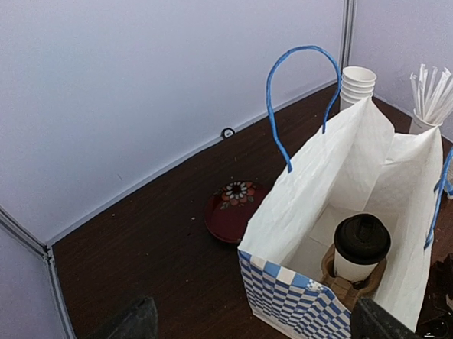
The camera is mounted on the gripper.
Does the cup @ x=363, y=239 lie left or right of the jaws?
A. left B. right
B
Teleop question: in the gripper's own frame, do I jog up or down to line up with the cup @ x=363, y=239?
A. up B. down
B
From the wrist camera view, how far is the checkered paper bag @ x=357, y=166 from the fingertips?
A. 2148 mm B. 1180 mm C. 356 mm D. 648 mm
C
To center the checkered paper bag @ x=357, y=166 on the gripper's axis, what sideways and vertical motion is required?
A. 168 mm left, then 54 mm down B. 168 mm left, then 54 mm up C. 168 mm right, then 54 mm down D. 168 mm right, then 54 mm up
C
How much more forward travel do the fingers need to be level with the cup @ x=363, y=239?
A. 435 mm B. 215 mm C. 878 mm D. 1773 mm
B
